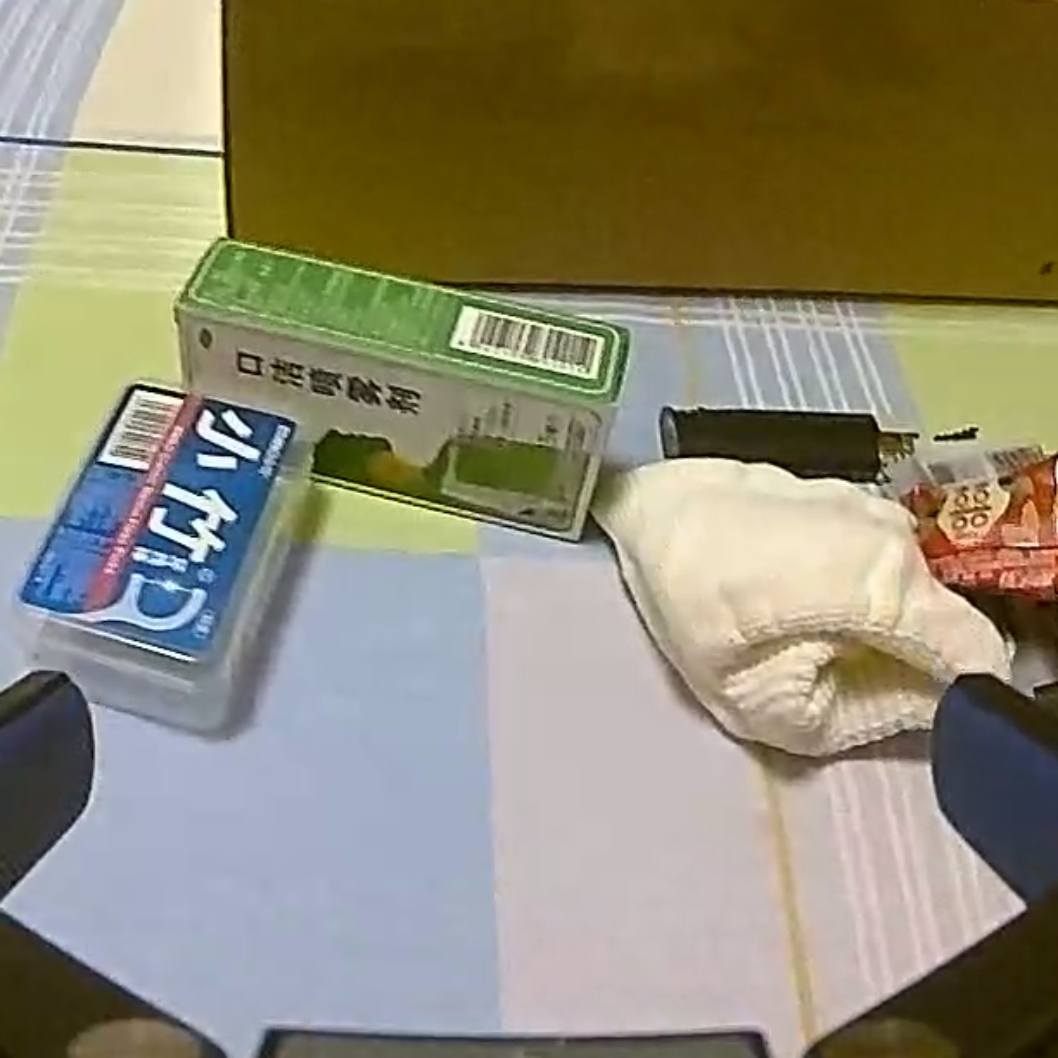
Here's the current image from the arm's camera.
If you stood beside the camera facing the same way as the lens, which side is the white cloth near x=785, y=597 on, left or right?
Right.
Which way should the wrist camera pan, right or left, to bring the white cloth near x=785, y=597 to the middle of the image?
Right.
